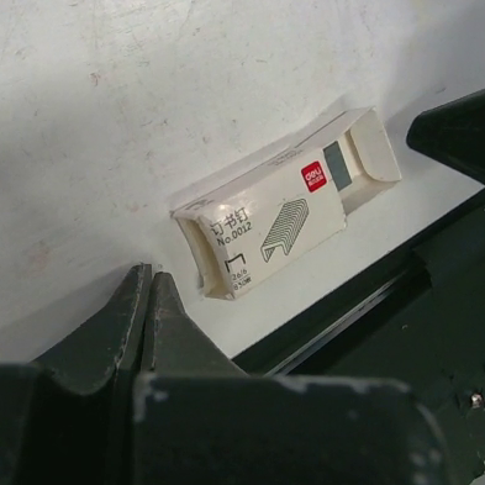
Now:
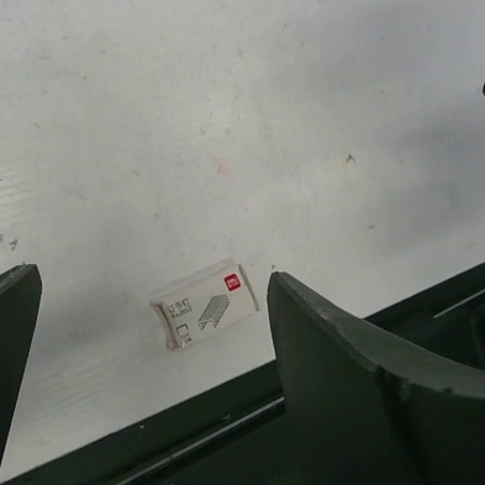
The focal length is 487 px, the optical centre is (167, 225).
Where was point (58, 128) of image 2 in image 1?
out of view
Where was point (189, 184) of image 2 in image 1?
[157, 9]
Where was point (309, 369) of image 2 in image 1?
on the gripper
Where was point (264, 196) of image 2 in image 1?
[292, 36]
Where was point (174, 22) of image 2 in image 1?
out of view
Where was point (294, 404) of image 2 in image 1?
on the gripper
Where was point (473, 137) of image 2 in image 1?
out of view
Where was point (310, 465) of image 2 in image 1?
on the gripper
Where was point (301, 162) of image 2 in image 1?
out of view
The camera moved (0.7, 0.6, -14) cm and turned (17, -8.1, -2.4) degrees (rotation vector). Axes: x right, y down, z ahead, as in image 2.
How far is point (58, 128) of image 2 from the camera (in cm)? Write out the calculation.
In image 1: out of view, so can't triangulate
Depth by eye ~ 26.8 cm
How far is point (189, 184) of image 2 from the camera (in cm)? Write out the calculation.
In image 1: (157, 9)
Lens distortion: small
Corrected for the turn = (157, 9) rotated by (-17, 8.1, 2.4) degrees = (230, 166)
Disparity in x = 230 - 189 = 41 px
Pixels from centre = 230 - 167 = 63 px
Depth = (focal length * move right - pixels from centre * move ahead) / disparity = (487 * 0.7 - 63 * (-14)) / 41 = (340.9 - (-882)) / 41 = 1222.9 / 41 = 29.8 cm
